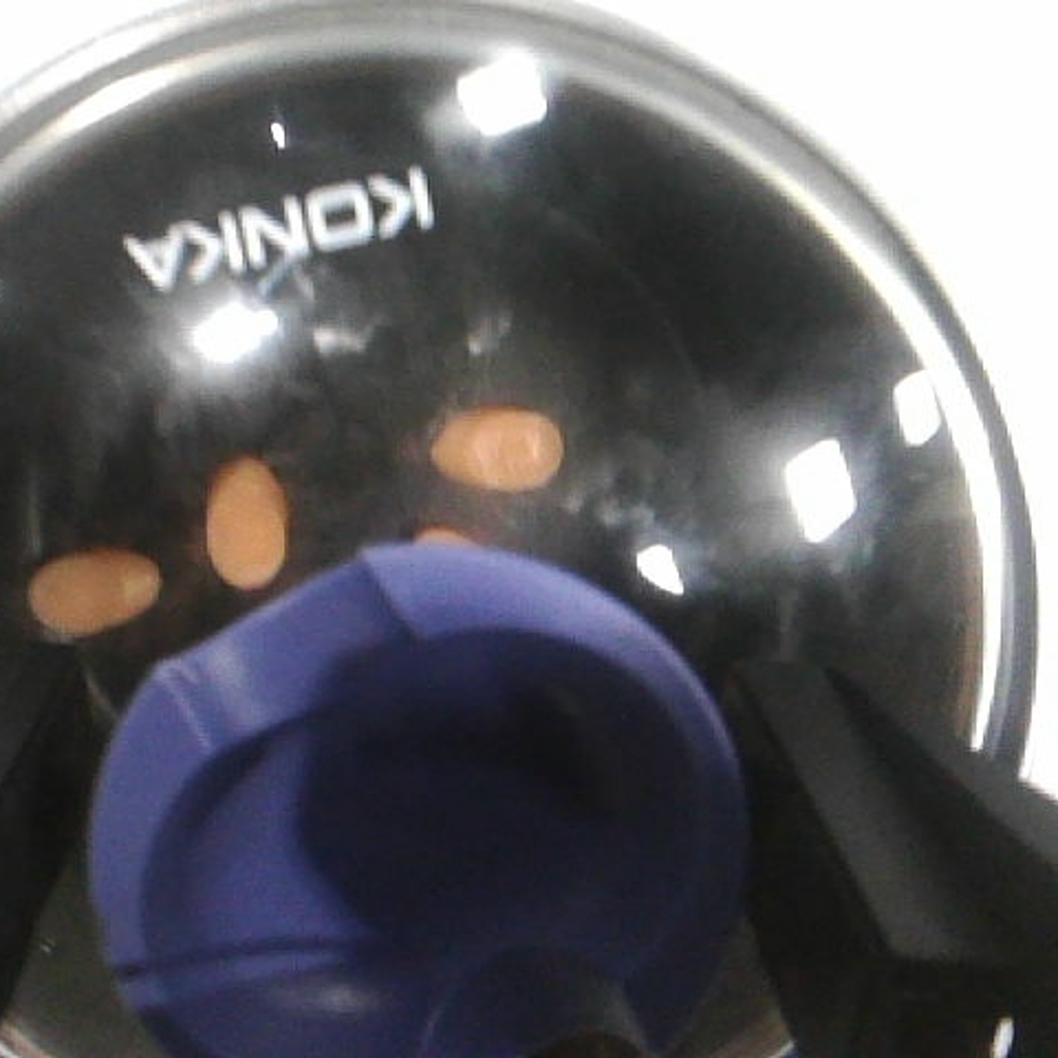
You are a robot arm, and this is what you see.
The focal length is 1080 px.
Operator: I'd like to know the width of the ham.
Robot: Approx. 0.7in
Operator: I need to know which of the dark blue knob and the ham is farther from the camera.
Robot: The ham
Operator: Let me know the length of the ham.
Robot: Approx. 1.1in
